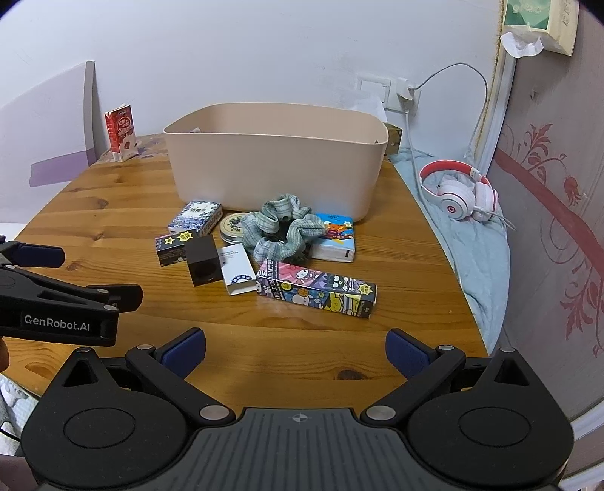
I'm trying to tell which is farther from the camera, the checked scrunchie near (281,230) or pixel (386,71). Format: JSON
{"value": "pixel (386,71)"}
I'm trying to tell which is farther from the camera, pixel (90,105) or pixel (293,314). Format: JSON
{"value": "pixel (90,105)"}
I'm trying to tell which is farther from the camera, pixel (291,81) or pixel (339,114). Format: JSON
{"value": "pixel (291,81)"}
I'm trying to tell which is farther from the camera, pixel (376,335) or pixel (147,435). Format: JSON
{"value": "pixel (376,335)"}
